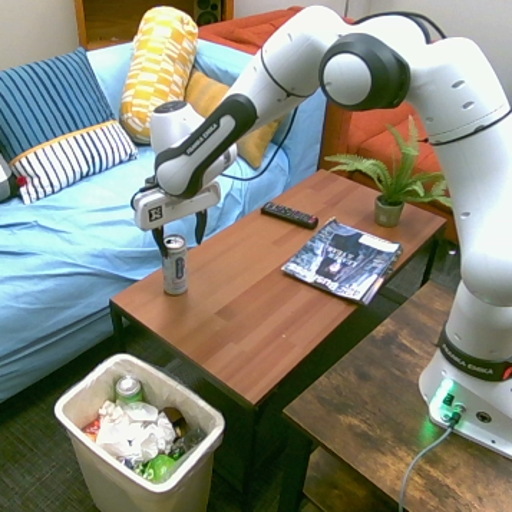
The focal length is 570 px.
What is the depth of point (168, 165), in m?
1.004
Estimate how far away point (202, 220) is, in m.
1.277
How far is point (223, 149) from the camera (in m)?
0.946
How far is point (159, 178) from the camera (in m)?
1.025
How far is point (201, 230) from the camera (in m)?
1.290
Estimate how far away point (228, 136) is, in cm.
92.8
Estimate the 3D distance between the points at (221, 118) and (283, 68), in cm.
12.8
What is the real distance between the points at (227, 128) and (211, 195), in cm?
33.6
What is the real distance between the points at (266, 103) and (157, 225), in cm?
41.5
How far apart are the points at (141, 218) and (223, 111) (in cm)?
35.0
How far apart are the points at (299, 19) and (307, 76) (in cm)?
8.2
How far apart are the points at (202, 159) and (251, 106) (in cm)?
13.1
